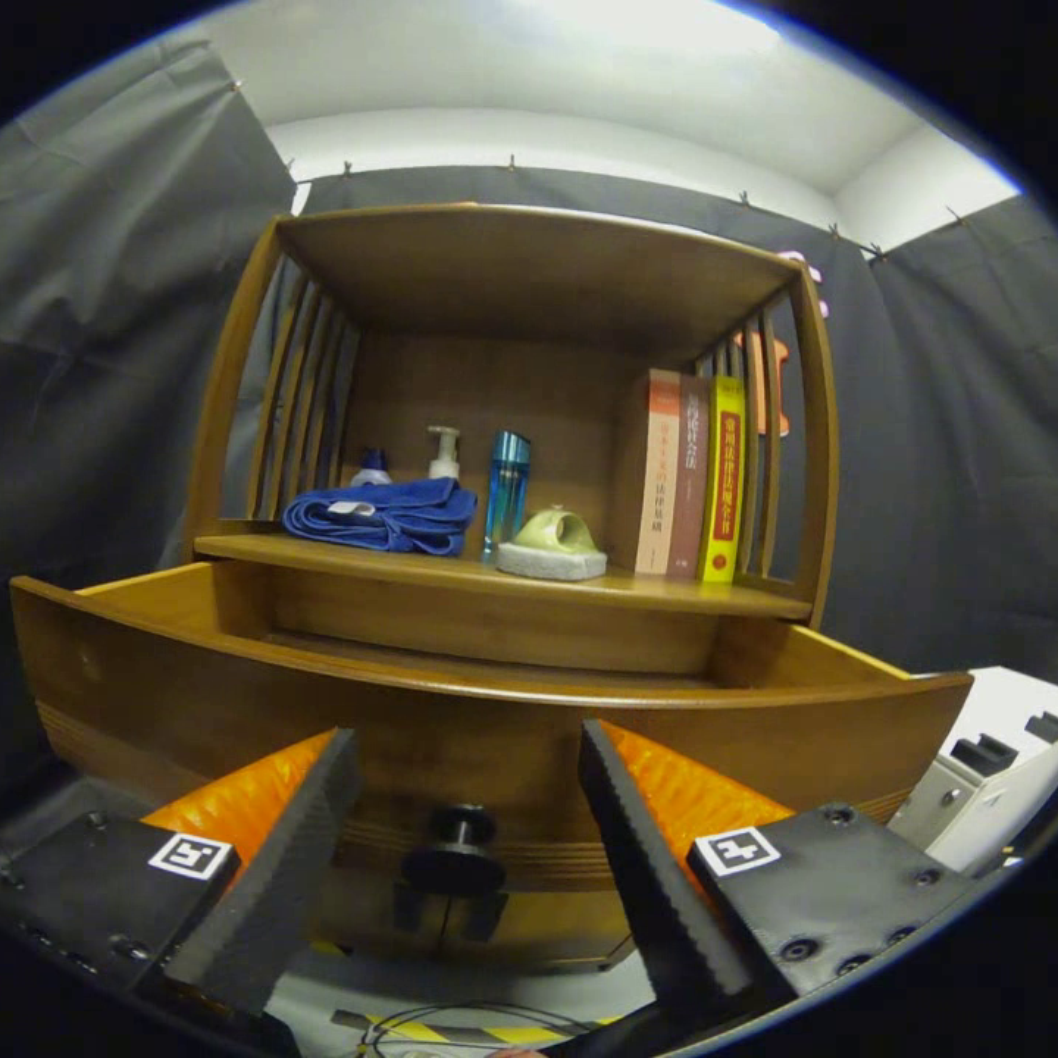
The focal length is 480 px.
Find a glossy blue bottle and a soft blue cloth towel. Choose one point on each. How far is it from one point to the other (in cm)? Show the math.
Glossy blue bottle: pixel (509, 445), depth ≈ 65.4 cm
Soft blue cloth towel: pixel (410, 516), depth ≈ 48.8 cm
Difference in the image plane ≈ 17.0 cm
Depth difference = 65.4 − 48.8 = 16.6 cm
Straight-line distance = √(difference in the image plane² + depth difference²) = √(17.0² + 16.6²) = 23.8 cm
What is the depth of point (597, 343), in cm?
67.0
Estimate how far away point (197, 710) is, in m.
0.163
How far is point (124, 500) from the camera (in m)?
0.773
